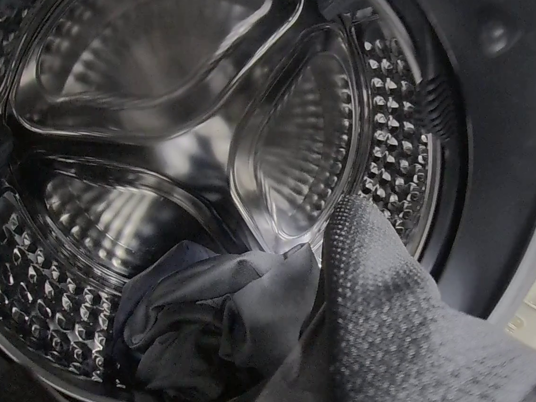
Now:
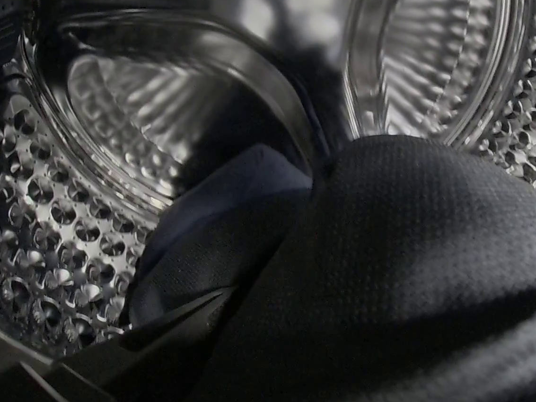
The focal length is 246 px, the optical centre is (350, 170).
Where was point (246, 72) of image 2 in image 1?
[172, 194]
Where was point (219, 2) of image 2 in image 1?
[151, 155]
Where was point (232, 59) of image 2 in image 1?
[163, 187]
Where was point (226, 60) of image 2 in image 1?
[159, 187]
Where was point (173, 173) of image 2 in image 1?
[127, 256]
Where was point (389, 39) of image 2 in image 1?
[259, 162]
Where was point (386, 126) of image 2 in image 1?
[273, 213]
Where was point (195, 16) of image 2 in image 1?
[138, 163]
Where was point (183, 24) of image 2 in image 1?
[131, 167]
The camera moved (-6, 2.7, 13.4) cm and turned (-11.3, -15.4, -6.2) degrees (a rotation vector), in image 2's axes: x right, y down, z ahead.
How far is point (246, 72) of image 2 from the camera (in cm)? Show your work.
In image 1: (172, 194)
Lens distortion: too large to triangulate
Depth ≈ 16.8 cm
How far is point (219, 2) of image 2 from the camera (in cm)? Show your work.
In image 1: (151, 155)
Lens distortion: too large to triangulate
Depth ≈ 13.2 cm
